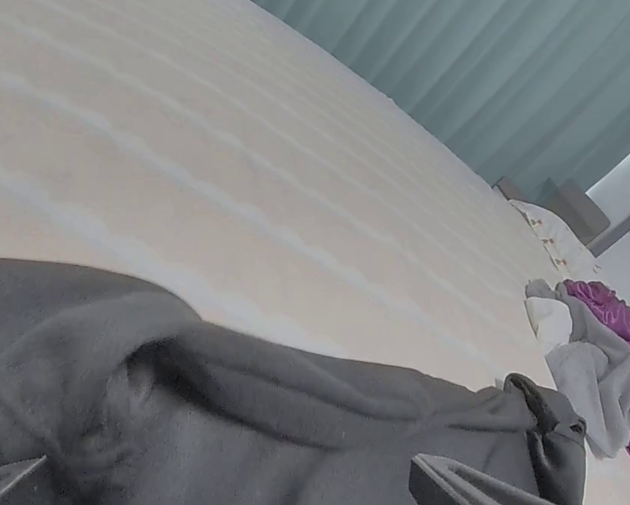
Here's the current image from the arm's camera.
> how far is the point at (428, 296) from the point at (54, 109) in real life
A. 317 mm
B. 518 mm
A
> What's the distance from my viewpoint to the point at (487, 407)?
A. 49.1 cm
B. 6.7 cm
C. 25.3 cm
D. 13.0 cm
C
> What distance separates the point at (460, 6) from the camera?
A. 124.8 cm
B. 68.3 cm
A
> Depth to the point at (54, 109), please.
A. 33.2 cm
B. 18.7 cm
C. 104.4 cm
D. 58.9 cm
B
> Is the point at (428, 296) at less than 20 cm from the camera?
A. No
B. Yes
A
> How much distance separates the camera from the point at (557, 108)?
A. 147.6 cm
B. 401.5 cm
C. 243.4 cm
A
